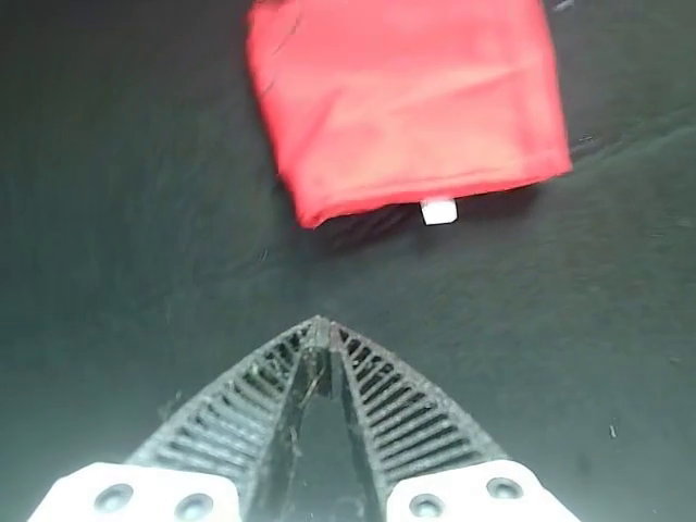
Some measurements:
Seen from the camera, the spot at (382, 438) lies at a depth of 0.086 metres.
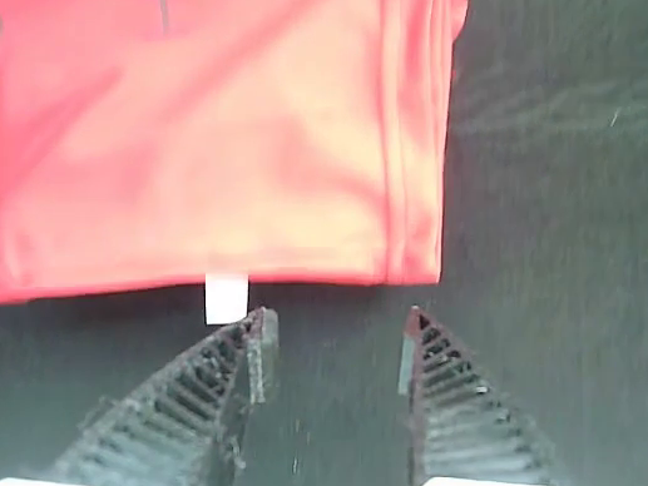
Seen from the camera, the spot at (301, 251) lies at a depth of 0.197 metres.
